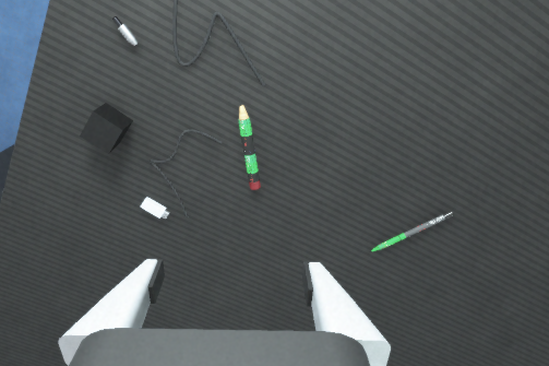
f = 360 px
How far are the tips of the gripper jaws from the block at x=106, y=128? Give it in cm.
30.5 centimeters
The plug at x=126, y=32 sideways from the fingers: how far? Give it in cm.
left by 13.2 centimeters
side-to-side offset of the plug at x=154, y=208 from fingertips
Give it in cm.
left by 13.1 centimeters
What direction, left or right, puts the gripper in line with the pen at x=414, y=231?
right
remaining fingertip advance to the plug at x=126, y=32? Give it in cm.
28.4 centimeters
